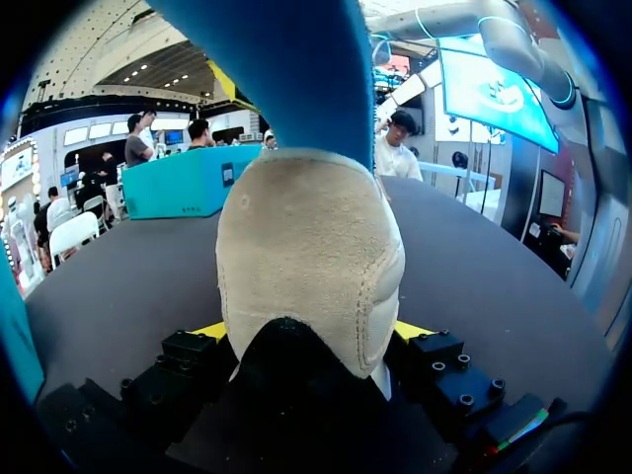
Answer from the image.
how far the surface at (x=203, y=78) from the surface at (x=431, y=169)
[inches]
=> 296 inches
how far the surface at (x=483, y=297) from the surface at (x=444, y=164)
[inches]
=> 193 inches
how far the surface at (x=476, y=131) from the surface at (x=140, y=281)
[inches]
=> 163 inches
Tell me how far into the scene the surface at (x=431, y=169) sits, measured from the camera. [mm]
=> 1805 millimetres
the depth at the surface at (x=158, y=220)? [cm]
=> 38 centimetres
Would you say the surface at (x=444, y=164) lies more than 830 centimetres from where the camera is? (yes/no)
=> no
